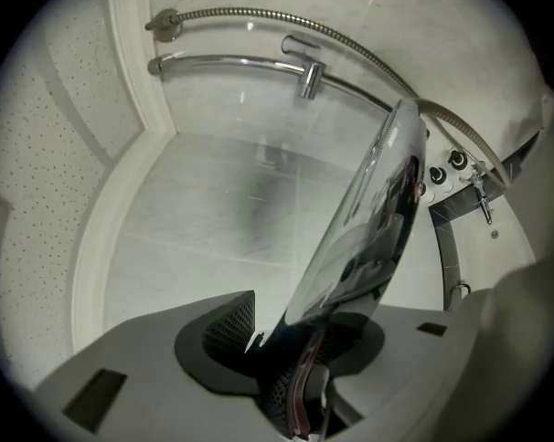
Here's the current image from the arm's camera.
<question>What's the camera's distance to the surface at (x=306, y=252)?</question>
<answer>29.3 centimetres.</answer>
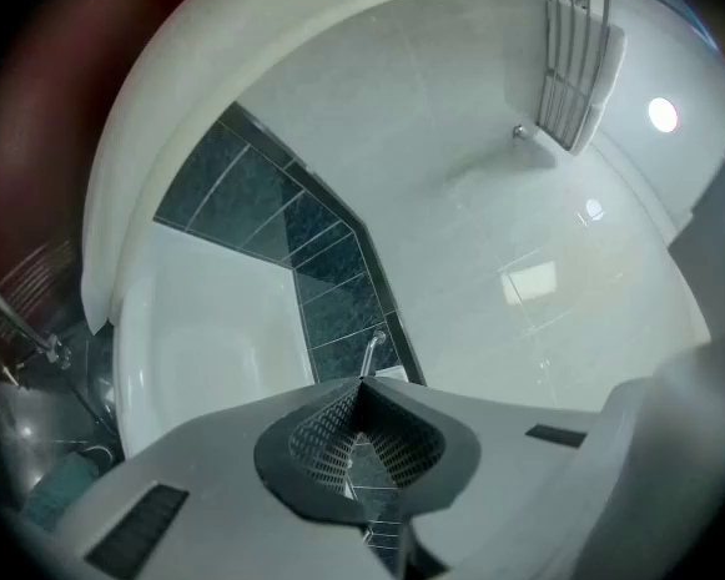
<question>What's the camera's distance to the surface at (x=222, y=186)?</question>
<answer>44.9 centimetres.</answer>
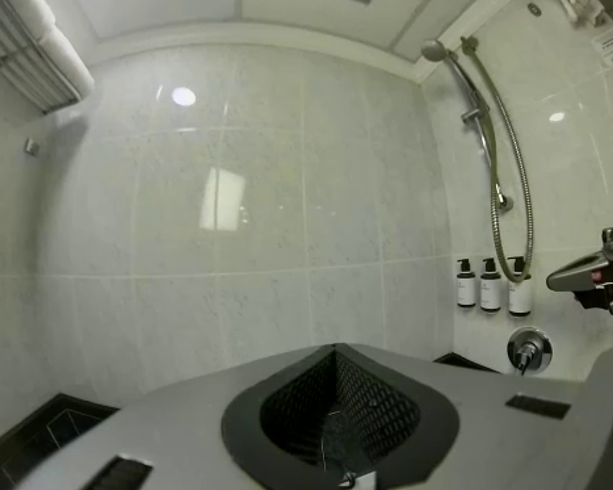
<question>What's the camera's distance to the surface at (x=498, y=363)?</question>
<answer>42.1 centimetres.</answer>
